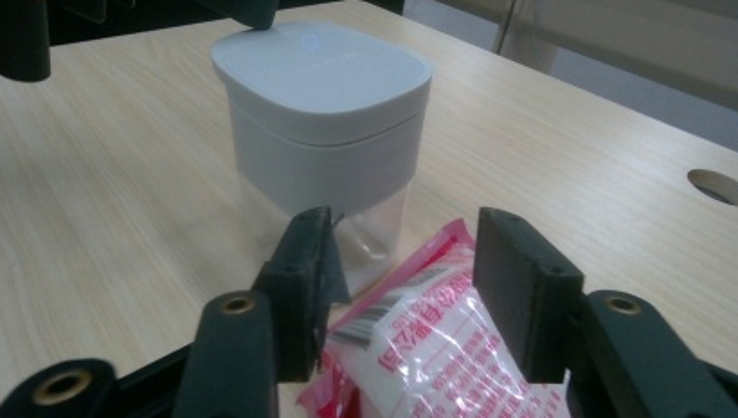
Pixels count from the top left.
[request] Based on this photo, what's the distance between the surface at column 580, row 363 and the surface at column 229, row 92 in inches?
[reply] 5.7
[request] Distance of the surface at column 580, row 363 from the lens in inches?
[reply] 2.6
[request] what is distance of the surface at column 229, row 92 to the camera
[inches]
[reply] 6.0
